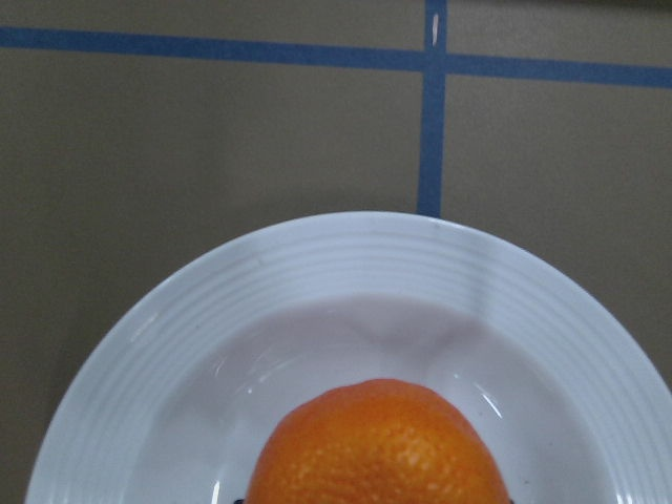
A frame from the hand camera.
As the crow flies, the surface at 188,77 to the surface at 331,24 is 67 millimeters.
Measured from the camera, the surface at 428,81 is 213 millimeters away.
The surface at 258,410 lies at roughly 175 millimeters from the camera.
